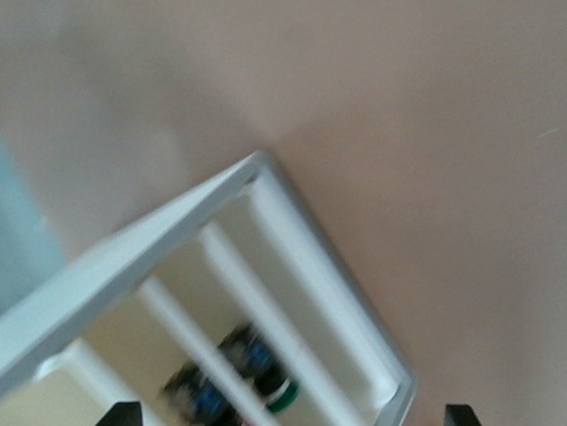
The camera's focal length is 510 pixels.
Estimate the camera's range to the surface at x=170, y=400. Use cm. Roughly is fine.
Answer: 38 cm.
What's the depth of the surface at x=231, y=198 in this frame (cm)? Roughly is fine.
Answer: 43 cm.
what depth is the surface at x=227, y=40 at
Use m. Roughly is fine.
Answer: 0.41 m.
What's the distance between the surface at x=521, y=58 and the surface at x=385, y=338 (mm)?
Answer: 289 mm.
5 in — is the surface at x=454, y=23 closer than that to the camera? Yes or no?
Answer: No.
